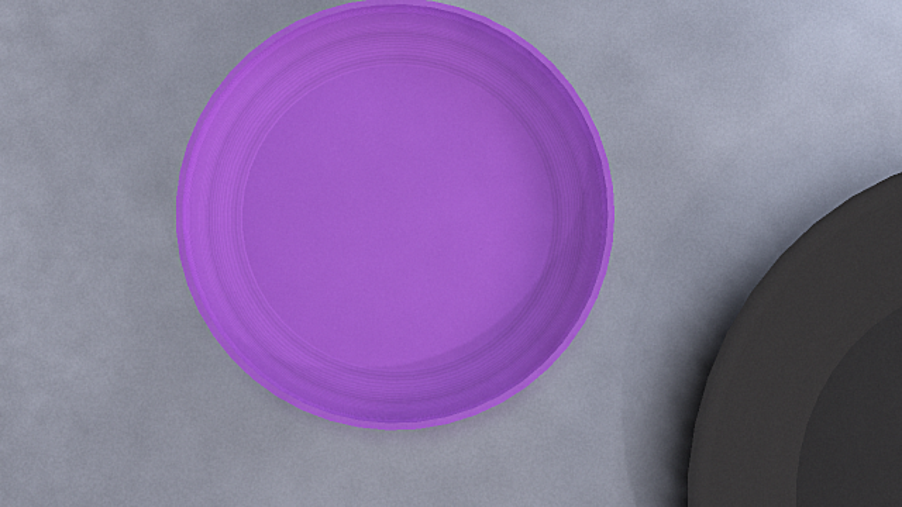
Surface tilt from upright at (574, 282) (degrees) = 60 deg
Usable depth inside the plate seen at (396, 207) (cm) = 1.2cm
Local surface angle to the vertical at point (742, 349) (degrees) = 62 deg
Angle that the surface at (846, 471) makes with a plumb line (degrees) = 90 deg
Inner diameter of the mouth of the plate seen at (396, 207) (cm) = 13.0cm
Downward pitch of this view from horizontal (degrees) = 83 deg
